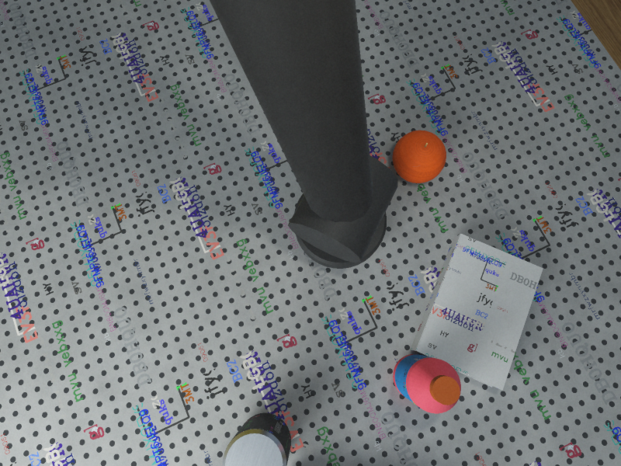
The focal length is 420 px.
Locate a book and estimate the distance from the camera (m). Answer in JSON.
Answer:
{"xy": [477, 311], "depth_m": 0.591}

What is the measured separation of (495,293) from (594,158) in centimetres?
29.7

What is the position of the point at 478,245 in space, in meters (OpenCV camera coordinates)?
(0.244, 0.018, 0.613)

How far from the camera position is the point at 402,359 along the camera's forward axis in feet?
1.948

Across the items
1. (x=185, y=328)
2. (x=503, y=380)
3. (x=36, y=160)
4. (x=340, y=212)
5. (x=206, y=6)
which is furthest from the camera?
(x=206, y=6)

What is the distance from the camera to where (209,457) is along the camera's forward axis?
0.583 meters

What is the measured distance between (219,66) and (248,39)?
53.8 centimetres

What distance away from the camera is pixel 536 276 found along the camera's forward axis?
1.973 ft

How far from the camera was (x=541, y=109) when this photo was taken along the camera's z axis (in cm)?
70.1

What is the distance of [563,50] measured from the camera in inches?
28.59

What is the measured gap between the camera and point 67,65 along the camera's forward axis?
2.386 feet

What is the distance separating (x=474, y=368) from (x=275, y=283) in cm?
30.4

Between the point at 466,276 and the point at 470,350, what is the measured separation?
10.3cm

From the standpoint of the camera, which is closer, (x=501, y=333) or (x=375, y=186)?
(x=375, y=186)

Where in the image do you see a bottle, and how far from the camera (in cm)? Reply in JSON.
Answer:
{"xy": [428, 382], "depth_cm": 48.2}

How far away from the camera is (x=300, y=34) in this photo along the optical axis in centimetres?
22.5

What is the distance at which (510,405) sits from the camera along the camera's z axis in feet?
1.955

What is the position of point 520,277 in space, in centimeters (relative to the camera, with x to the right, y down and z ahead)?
(30.0, 6.4, 60.1)

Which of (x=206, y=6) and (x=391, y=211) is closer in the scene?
(x=391, y=211)
